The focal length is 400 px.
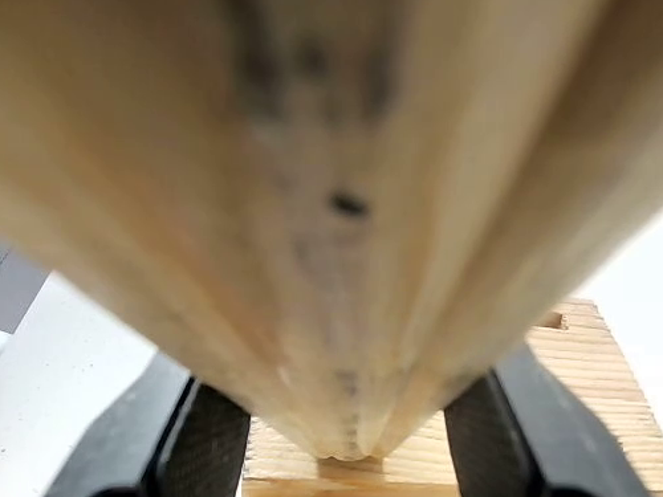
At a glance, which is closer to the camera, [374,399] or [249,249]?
[249,249]

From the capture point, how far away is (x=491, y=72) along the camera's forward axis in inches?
1.22

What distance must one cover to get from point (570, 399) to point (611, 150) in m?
0.041

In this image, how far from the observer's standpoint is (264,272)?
0.044m

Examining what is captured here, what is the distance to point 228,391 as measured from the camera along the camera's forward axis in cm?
7.0

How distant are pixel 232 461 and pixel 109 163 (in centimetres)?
6.3

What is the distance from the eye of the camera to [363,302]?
46mm

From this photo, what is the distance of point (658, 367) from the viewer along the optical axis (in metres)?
0.256

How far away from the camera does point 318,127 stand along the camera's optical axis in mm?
33

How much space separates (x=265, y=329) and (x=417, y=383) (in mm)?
28

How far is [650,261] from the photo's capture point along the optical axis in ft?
1.085

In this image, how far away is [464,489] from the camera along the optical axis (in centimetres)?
7.2

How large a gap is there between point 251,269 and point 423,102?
0.024m

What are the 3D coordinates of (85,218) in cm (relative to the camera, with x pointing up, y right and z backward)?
(0.3, -2.3, -4.1)

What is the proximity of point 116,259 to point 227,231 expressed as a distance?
0.013 metres

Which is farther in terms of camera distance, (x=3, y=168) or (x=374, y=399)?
(x=374, y=399)

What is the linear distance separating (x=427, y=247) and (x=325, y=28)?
2.1 centimetres

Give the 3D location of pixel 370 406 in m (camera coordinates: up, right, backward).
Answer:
(-0.028, 0.007, -0.069)

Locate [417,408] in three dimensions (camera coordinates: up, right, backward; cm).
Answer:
(-3.1, 1.6, -7.4)

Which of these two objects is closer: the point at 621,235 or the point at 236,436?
the point at 621,235

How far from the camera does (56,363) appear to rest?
230mm
